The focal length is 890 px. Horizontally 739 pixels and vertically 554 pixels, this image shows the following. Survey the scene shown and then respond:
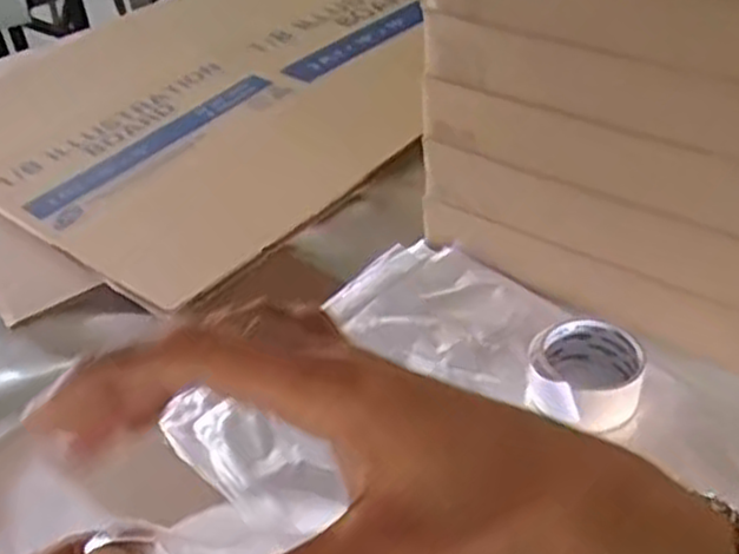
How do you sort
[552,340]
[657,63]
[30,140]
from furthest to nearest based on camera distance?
[30,140], [552,340], [657,63]

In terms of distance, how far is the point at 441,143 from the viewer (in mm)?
819

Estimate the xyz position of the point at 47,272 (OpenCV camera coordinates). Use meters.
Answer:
(-0.329, -0.004, 0.899)

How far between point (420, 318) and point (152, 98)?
563 millimetres

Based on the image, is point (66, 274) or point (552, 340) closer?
point (552, 340)

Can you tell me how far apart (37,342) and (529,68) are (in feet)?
1.687

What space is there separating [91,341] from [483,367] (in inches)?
14.44

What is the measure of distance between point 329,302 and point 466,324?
128 mm

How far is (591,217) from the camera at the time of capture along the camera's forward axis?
764 mm

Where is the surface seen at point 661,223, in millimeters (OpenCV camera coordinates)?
(237, -43, 727)

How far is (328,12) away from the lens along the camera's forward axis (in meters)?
1.374

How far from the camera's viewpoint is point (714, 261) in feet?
2.342

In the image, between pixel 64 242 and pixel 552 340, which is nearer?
pixel 552 340

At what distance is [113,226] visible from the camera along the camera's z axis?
965 millimetres

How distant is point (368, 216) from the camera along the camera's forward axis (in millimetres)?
938

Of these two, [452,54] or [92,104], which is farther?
[92,104]

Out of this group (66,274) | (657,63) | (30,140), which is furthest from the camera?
(30,140)

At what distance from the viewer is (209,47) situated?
4.328ft

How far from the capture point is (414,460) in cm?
22.8

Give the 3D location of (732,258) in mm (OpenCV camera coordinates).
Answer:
(284, -14, 703)

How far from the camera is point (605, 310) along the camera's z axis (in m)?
0.802

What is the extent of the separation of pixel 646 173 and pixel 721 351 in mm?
165

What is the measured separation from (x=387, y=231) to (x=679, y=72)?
348 millimetres
